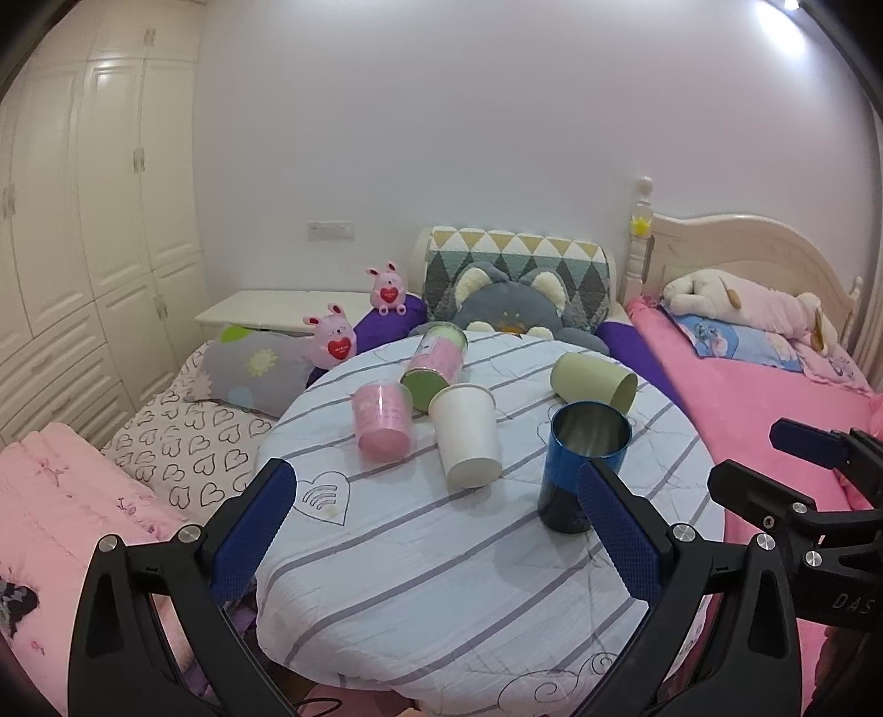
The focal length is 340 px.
How long is the white paper cup at (461, 409) in reality?
0.106m, roughly.

gripper aperture needed for the white paper cup at (461, 409)?
I'd put it at 0.060m.

how far is it the blue metal cup at (586, 429) to the pink cup at (381, 407)
approx 0.203m

Do you know how wide the pink cup at (381, 407) is?
It measures about 0.059m.

longest dimension the pink cup at (381, 407)
Best guess, 0.084m.

Can you estimate how far the pink-green can at (436, 362) is from the white paper cup at (461, 409)?
Approximately 0.095m.

